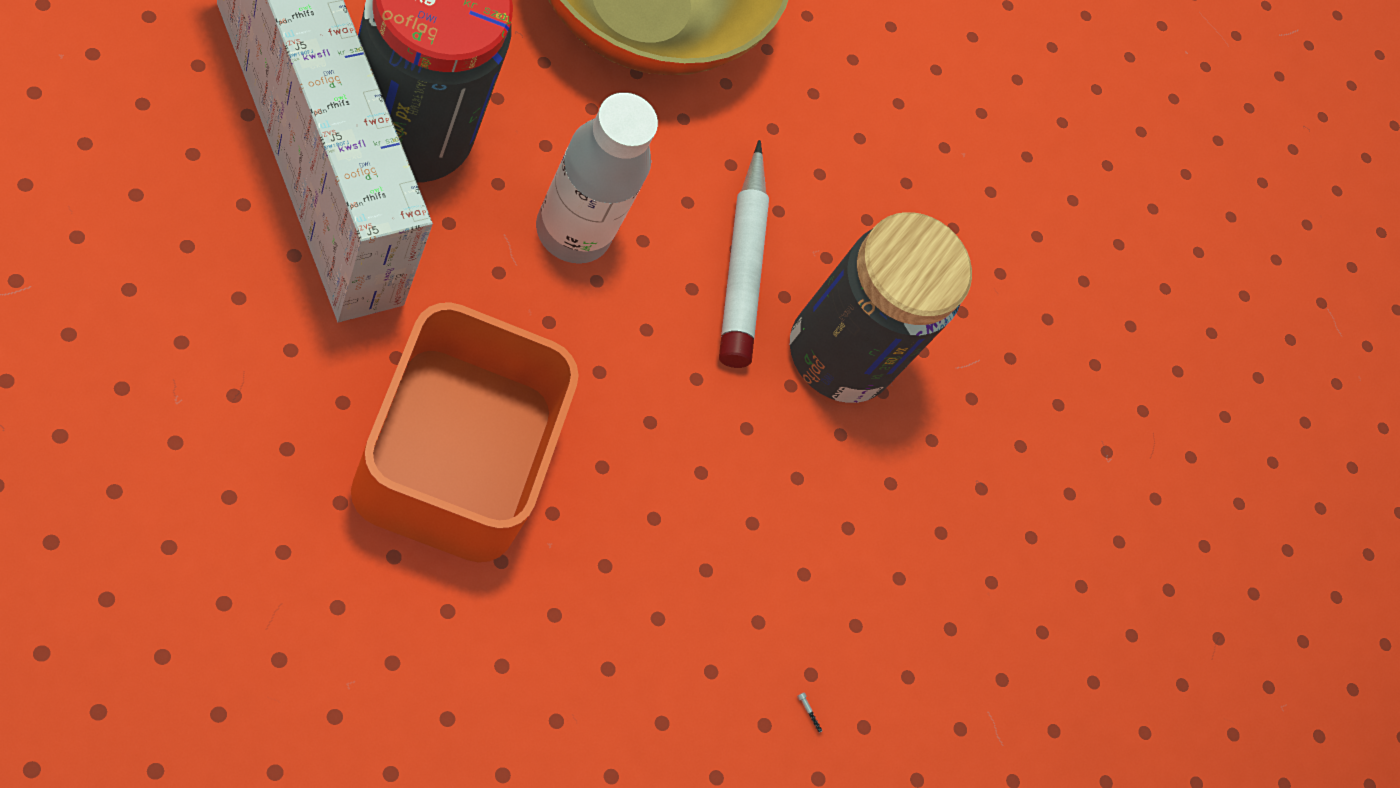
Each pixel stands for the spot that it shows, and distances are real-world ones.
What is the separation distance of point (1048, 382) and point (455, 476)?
0.353 m

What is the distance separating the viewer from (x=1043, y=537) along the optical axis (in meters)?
1.075

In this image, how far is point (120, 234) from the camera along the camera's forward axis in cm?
98.9

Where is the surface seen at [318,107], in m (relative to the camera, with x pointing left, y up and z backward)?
(0.185, 0.139, -0.941)

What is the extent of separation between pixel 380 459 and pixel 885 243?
0.277 meters

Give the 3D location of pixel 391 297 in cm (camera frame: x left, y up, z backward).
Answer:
(15.9, 5.0, -100.1)

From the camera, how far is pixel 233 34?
1.039 m

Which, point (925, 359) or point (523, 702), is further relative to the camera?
point (925, 359)

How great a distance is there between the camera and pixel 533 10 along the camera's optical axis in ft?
3.649

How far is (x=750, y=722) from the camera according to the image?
985 millimetres

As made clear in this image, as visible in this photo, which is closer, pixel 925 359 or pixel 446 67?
pixel 446 67

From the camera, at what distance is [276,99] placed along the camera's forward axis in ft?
3.259

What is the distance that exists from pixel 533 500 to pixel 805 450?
0.181 metres

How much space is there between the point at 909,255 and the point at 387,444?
281 millimetres

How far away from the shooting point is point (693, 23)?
44.68 inches

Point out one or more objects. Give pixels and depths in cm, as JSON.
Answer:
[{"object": "bin", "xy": [465, 433], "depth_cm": 99.8}, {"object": "marker", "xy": [745, 267], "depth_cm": 106.6}]

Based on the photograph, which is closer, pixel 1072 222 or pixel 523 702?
pixel 523 702

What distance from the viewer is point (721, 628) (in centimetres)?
100.0
